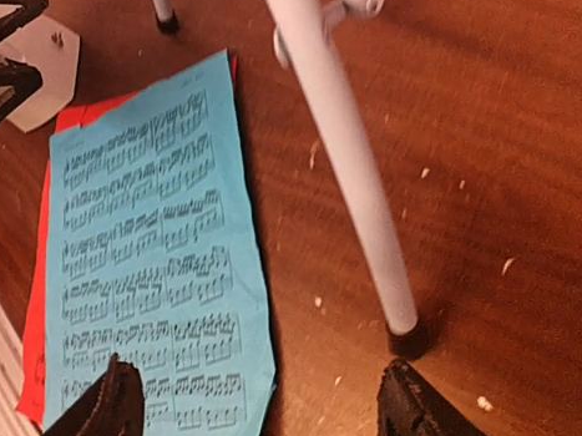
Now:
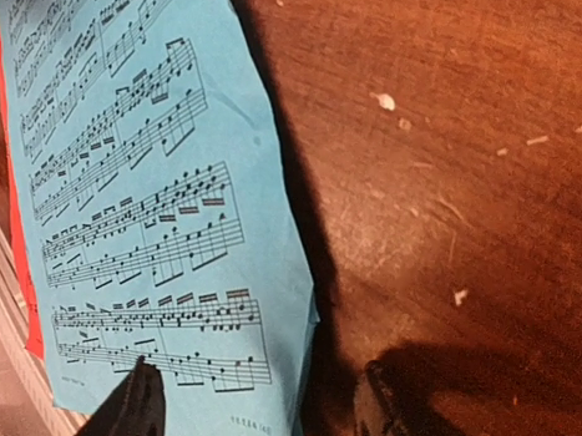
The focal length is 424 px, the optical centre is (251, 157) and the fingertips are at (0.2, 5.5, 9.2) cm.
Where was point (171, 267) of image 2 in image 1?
[191, 361]
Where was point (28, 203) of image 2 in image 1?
[57, 305]
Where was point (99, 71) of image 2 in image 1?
[156, 243]
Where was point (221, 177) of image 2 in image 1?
[233, 319]
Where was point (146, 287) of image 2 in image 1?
[168, 372]
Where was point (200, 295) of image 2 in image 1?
[208, 377]
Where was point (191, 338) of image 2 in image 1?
[196, 400]
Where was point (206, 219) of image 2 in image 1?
[220, 339]
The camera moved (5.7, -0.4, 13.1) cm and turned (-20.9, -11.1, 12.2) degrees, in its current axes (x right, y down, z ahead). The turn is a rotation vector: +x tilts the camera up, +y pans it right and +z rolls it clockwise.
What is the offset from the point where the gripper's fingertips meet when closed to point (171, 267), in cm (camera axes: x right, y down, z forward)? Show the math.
In image 1: (191, 361)
Lens distortion: significant, but it mostly cancels in the depth
Without the rotation = (191, 361) rotated by (20.9, 11.1, -12.2) degrees = (300, 192)
Disparity in x = 300 - 171 = 129 px
Pixels from centre = 300 - 251 = 49 px
Depth = (focal length · move right - pixels from centre · move ahead) / disparity = (424 · 5.7 - 49 · 13.1) / 129 = (2416.8 - 641.9) / 129 = 1774.9 / 129 = 13.8 cm
Right of the camera ≈ -2.7 cm
Down from the camera ≈ 3.7 cm
From the fingertips = (right, down, depth) - fingertips = (-2.7, 3.7, 13.8) - (0.2, 5.5, 9.2) = (-2.9, -1.8, 4.6) cm
Between the fingers? no
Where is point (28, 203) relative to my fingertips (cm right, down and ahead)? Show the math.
In image 1: (57, 305)
Lens distortion: significant, but it mostly cancels in the depth
Without the rotation = (57, 305) rotated by (20.9, 11.1, -12.2) degrees = (174, 166)
Disparity in x = 174 - 28 = 146 px
Pixels from centre = 174 - 251 = -77 px
Depth = (focal length · move right - pixels from centre · move ahead) / disparity = (424 · 5.7 - (-77) · 13.1) / 146 = (2416.8 - (-1008.7)) / 146 = 3425.5 / 146 = 23.5 cm
Right of the camera ≈ -13.8 cm
Down from the camera ≈ 2.8 cm
From the fingertips = (right, down, depth) - fingertips = (-13.8, 2.8, 23.5) - (0.2, 5.5, 9.2) = (-14.0, -2.7, 14.3) cm
Between the fingers? no
